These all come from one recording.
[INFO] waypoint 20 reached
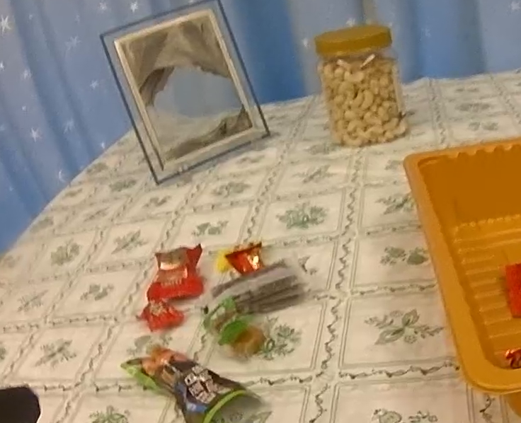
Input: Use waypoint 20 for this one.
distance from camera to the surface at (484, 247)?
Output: About 0.398m.
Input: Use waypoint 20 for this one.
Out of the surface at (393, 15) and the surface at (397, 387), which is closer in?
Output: The surface at (397, 387).
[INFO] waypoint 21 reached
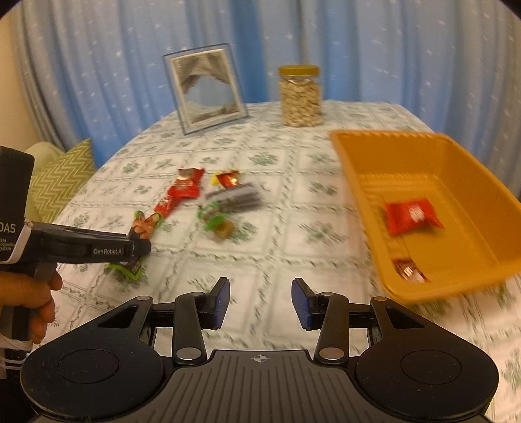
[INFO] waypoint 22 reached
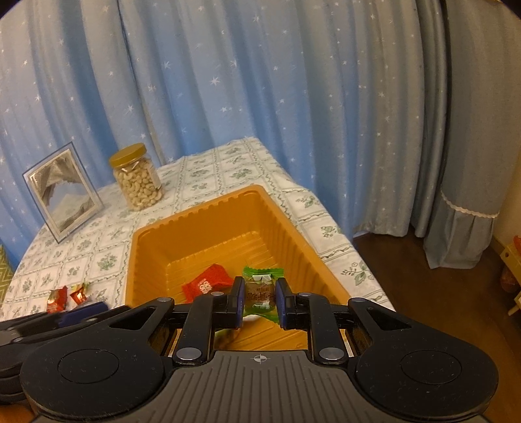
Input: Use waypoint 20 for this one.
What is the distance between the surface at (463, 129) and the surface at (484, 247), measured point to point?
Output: About 0.259m.
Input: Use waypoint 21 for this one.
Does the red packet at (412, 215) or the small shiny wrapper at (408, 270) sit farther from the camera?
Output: The red packet.
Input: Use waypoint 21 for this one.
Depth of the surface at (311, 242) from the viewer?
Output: About 0.252m.
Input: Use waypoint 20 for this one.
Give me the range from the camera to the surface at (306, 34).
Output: About 0.877m.
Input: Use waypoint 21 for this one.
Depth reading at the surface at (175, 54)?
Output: About 0.455m.
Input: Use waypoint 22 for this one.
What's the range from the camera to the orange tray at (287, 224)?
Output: About 0.285m.
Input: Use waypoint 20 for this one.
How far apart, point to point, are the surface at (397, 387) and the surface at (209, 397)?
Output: About 0.116m.
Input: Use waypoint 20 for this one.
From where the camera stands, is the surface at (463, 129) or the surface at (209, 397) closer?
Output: The surface at (209, 397).
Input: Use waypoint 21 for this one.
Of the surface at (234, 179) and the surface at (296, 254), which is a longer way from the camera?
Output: The surface at (234, 179).
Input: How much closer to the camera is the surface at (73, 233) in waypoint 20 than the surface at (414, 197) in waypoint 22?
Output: 0.447m.
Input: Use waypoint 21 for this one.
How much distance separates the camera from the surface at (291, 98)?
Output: About 0.477m.
